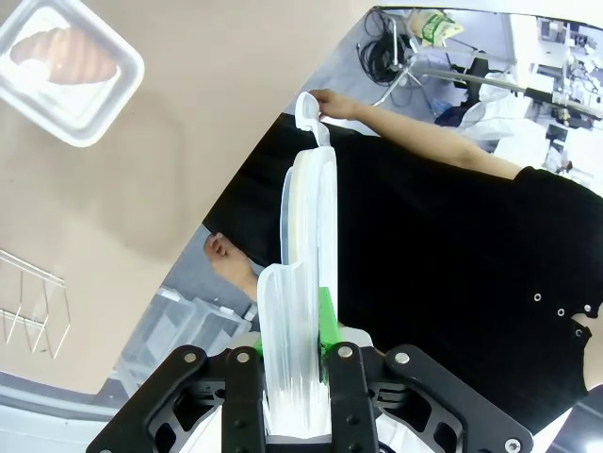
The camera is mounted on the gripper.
1. Depth-wise, point <449, 390> or the lidded tin at <69, 64>: which comes first?
Point <449, 390>.
2. If I'm looking through this camera, how far away is point <435, 14> in millimeters?
1628 mm.
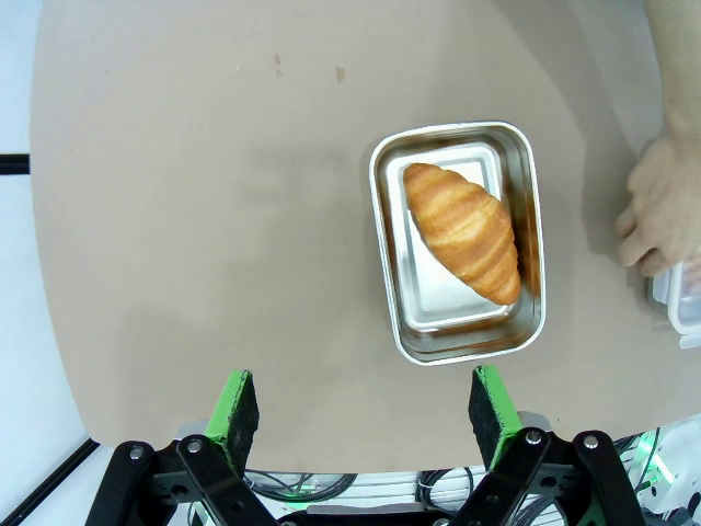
3. Depth-wise, point <75, 465> or the golden croissant at <466, 230>: which comes first?
The golden croissant at <466, 230>.
4. If I'm looking through this camera, how far away is point <130, 37> in millimeters?
316 mm.
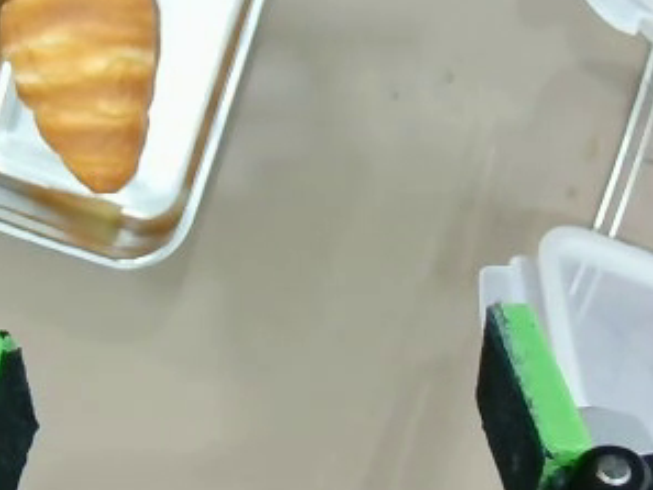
5. If I'm looking through this camera, how far away is point <552, 86> in millimeters?
367 mm.
